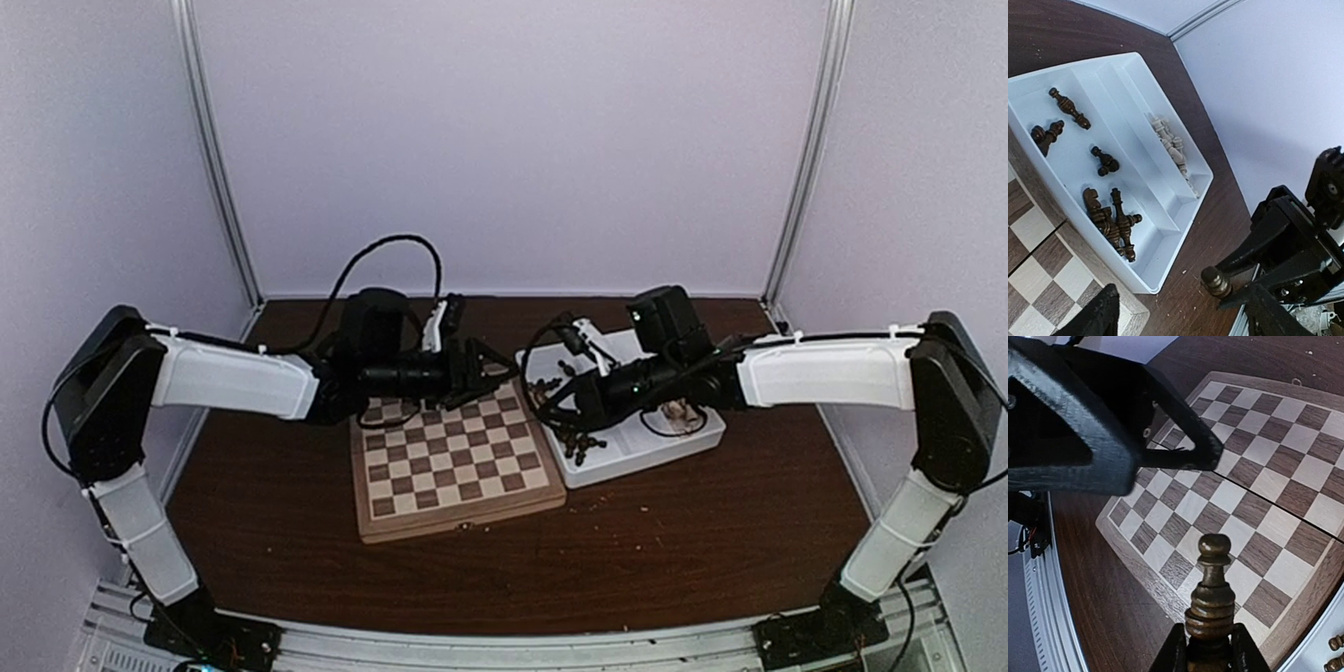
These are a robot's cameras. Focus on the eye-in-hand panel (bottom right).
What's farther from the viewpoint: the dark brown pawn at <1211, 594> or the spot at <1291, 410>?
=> The spot at <1291, 410>.
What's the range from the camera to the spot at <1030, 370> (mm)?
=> About 71 millimetres.
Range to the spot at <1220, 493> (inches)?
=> About 10.0 inches.
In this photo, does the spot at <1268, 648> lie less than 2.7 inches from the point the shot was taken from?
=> No.
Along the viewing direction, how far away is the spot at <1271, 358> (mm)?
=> About 333 millimetres.
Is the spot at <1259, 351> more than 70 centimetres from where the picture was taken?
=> No.
